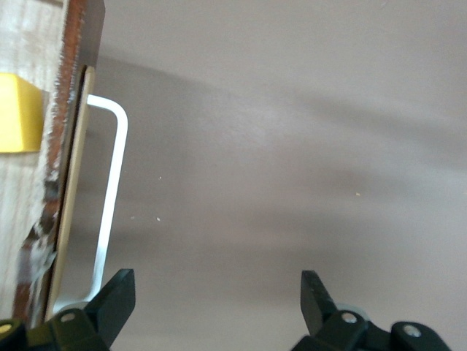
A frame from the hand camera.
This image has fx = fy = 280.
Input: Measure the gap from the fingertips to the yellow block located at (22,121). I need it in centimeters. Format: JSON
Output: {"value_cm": 16.4}
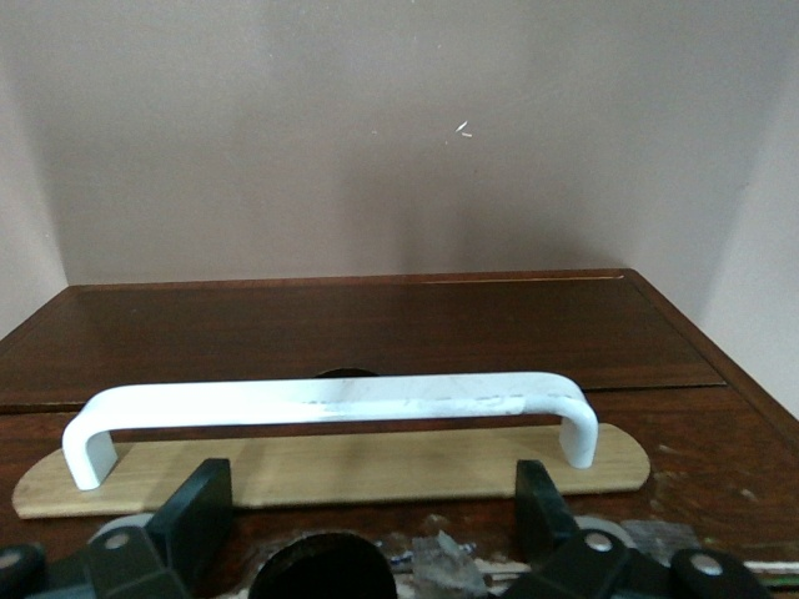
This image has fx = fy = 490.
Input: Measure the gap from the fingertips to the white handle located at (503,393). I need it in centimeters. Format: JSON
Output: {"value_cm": 5.7}
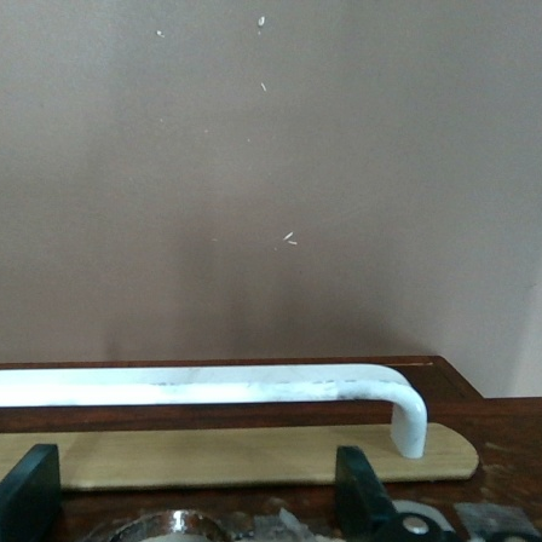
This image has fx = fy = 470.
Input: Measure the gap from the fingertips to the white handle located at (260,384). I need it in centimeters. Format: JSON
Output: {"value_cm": 4.0}
